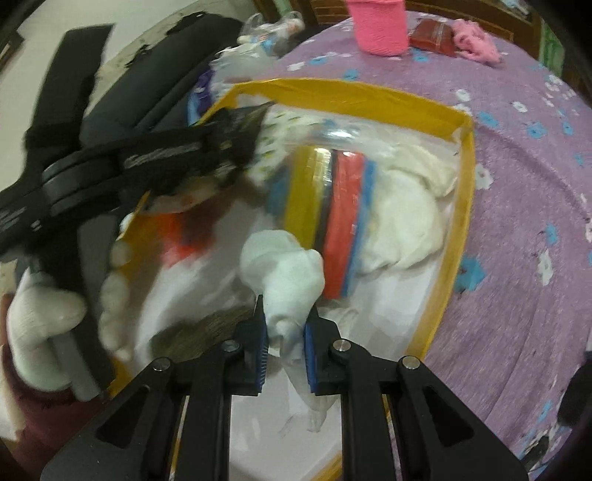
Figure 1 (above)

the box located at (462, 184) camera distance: 10 cm
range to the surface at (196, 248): 18 cm
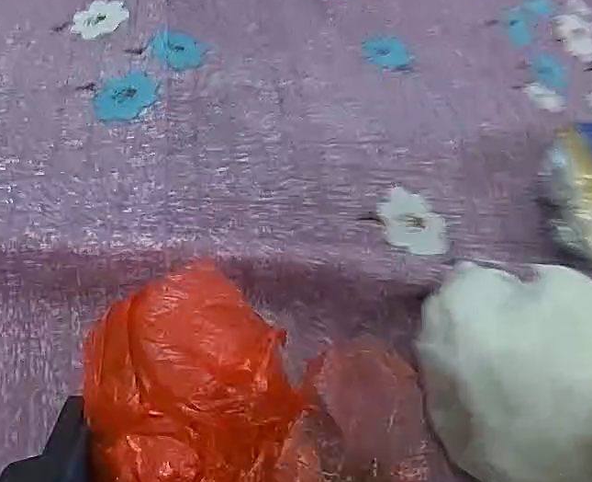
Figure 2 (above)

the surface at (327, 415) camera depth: 9 cm
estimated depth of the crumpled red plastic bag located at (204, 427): 9 cm
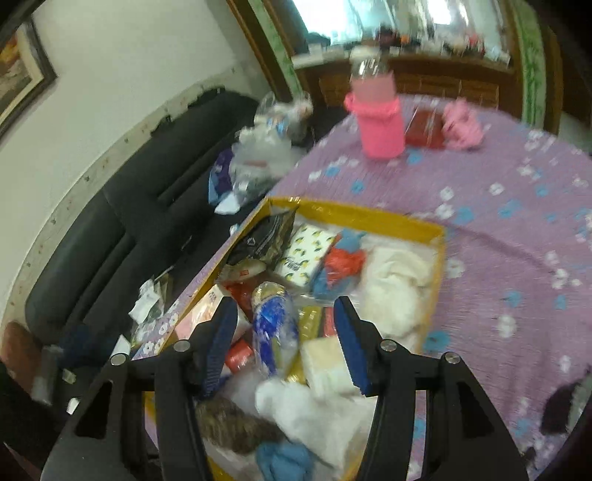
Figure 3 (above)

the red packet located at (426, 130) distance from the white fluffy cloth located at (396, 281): 33 cm
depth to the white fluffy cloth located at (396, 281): 18 cm
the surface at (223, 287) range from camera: 23 cm
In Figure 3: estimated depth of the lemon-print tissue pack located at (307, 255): 24 cm
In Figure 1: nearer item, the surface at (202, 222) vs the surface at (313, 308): the surface at (313, 308)
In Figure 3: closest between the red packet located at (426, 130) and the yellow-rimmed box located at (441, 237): the yellow-rimmed box
